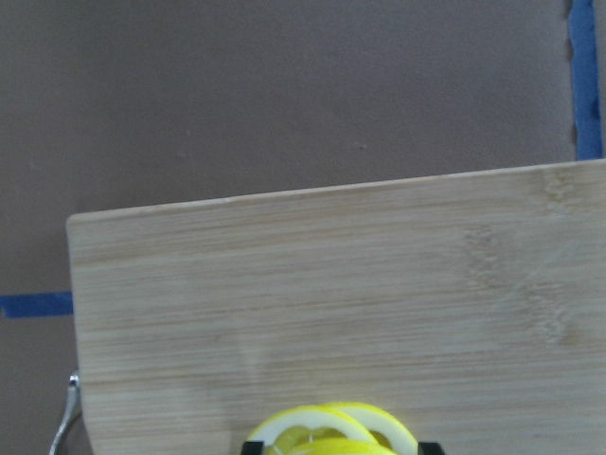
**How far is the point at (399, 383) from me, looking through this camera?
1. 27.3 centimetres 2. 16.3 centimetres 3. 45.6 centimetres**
2.

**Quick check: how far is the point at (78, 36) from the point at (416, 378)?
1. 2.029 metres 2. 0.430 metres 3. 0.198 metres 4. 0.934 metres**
3.

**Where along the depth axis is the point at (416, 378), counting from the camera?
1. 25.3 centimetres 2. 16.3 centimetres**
2.

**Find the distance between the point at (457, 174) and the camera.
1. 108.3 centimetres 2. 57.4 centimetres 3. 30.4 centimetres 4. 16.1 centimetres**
4.

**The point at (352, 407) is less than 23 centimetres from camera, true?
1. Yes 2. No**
1.

